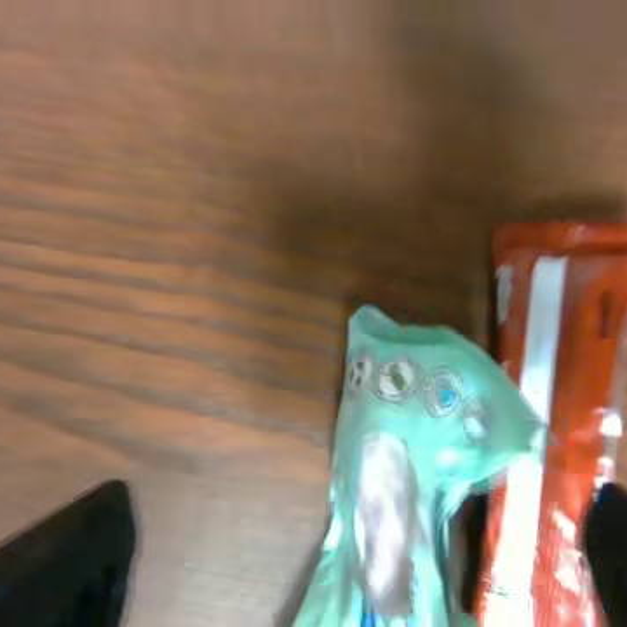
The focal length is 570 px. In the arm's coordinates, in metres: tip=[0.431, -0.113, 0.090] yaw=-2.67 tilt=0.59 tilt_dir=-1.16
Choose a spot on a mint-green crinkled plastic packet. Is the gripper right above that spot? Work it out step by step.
Mint-green crinkled plastic packet: pixel (434, 425)
Spot straight below the gripper: (343, 469)
Error right in the picture ≈ 0.023 m
Error up in the picture ≈ 0.013 m
Picture right, in the arm's axes = (cos(yaw), sin(yaw)) = (cos(-2.67), sin(-2.67)) = (-0.891, -0.454)
Picture up, in the arm's axes = (-sin(yaw), cos(yaw)) = (0.454, -0.891)
Move = error right × picture right + error up × picture up = 0.023 × (-0.891, -0.454) + 0.013 × (0.454, -0.891) = (-0.015, -0.022) m
New position = tip + move = (0.431, -0.113) + (-0.015, -0.022) = (0.416, -0.135) m
Distance to move = √((-0.015)² + (-0.022)²) = 0.027 m
Lined up (within 0.02 m)? 0.027 ≥ 0.02, so no
